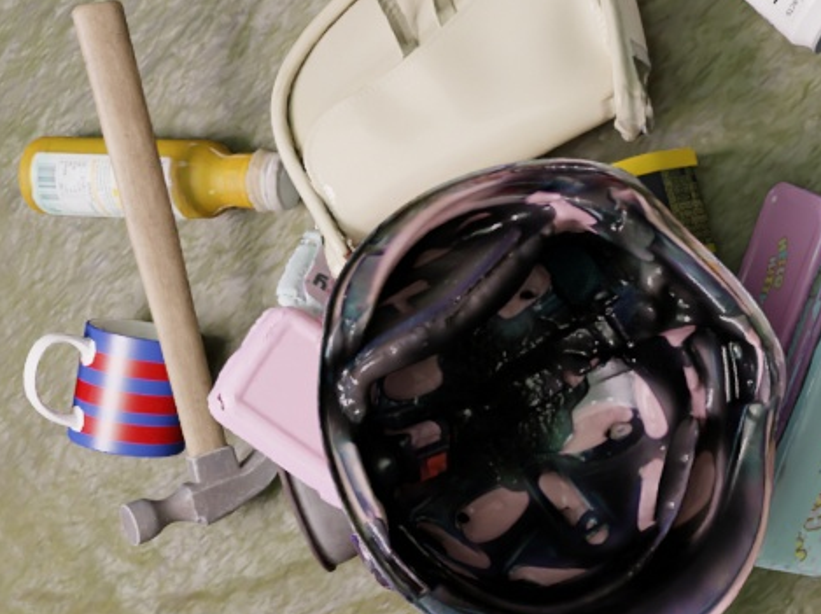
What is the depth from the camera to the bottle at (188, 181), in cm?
105.0
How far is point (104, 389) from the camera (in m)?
0.995
